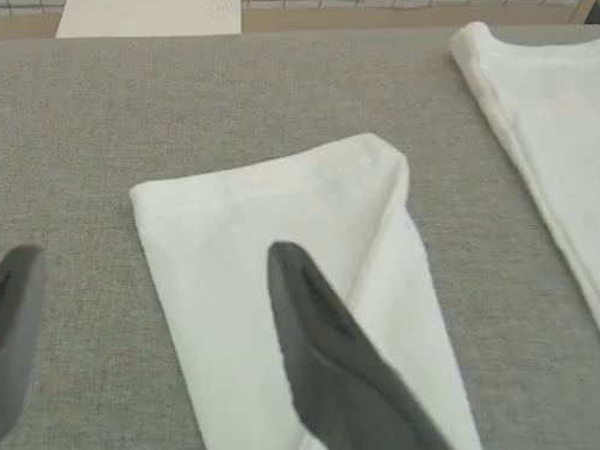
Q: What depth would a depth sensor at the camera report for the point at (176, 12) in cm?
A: 70.3 centimeters.
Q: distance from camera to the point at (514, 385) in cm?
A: 21.3 centimeters.
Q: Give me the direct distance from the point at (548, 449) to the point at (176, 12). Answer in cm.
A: 63.9 centimeters.
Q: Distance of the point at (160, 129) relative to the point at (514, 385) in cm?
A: 17.7 centimeters.
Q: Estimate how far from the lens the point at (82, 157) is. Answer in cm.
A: 25.9 centimeters.
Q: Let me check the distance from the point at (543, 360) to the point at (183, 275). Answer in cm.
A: 12.4 centimeters.
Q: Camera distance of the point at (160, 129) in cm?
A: 27.5 centimeters.
